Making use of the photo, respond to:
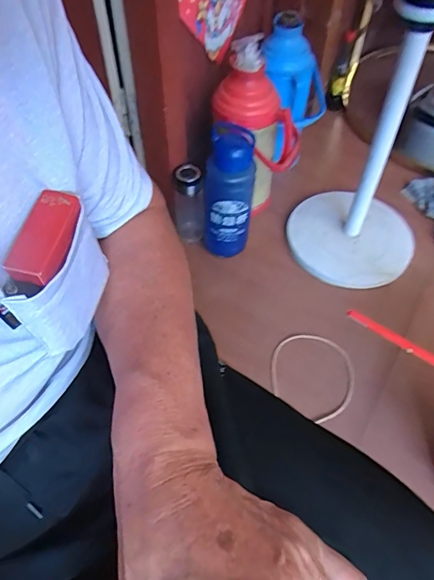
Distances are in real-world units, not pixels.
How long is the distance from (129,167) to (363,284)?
30.67 inches

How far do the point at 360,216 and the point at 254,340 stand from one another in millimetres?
380

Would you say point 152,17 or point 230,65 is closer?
point 152,17

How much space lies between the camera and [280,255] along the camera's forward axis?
1.075 meters

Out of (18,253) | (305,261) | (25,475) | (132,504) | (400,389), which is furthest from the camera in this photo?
(305,261)

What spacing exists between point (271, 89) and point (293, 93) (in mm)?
112

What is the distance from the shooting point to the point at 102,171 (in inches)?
12.06

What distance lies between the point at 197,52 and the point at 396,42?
2.431 feet

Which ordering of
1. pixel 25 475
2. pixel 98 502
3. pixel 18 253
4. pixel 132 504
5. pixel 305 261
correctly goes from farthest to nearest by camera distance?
pixel 305 261 → pixel 98 502 → pixel 25 475 → pixel 18 253 → pixel 132 504

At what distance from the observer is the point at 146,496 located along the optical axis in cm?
22.1

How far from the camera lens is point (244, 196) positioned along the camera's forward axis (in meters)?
0.869

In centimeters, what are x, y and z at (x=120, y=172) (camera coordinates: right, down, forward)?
(-7.2, -8.8, 32.4)

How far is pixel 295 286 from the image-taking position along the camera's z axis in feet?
3.329

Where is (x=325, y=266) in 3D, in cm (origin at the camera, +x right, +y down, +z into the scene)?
(25.7, -5.5, 102.8)

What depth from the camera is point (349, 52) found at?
126.3 cm

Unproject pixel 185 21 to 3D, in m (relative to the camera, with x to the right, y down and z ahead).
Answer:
(-0.062, -0.529, 0.856)

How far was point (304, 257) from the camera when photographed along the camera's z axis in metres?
1.052

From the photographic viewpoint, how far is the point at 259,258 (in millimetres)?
1061

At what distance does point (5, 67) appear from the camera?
21.3cm

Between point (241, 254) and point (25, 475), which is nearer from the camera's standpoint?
point (25, 475)

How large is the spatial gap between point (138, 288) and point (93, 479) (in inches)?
6.78

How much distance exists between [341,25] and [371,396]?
3.151 ft
